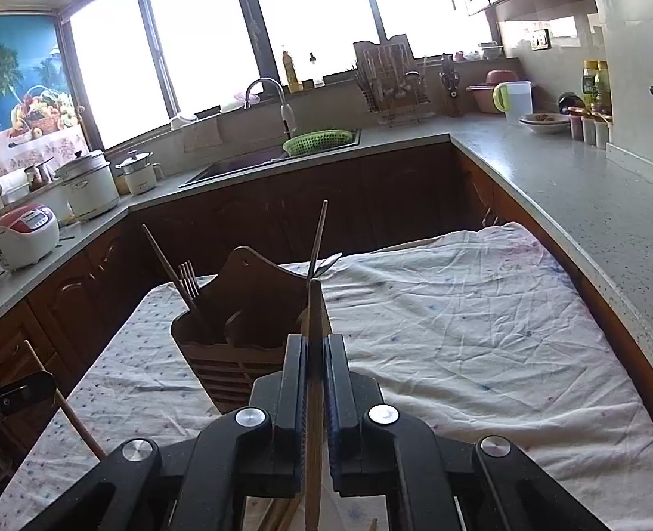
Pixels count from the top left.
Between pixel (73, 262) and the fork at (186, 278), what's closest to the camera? fork at (186, 278)
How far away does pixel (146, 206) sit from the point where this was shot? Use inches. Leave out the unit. 58.9
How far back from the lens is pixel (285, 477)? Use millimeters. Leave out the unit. 66
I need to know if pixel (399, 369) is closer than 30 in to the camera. Yes
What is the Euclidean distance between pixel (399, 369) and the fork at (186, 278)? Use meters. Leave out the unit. 0.260
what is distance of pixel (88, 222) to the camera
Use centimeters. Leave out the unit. 144.8
